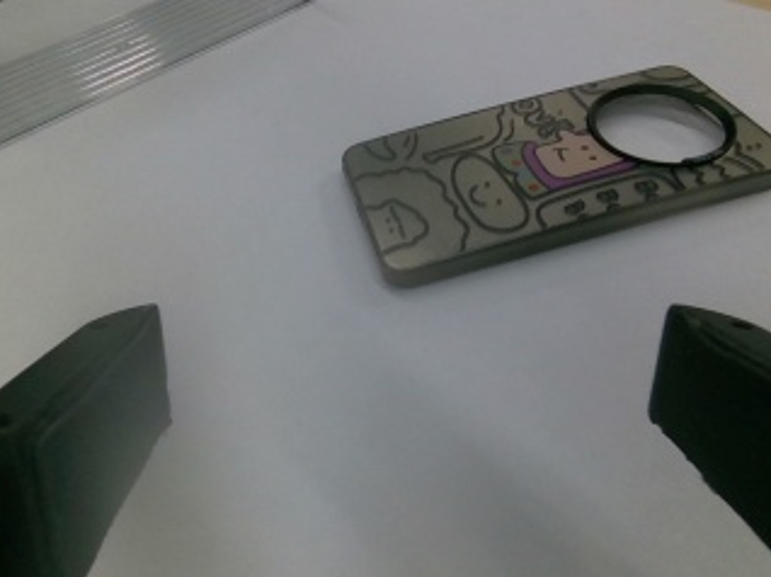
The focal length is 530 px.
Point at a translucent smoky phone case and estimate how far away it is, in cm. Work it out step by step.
Location: (488, 187)
Edges: (365, 220), (747, 116)
Size in the image = sqrt((747 - 365)^2 + (220 - 116)^2) = 396 px
Physical size: about 16.0 cm
Depth = focal length * physical size / size in the image = 530 * 16.0 / 396 = 21.4 cm
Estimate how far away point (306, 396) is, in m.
0.170
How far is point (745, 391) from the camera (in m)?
0.075
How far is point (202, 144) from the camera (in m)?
0.263
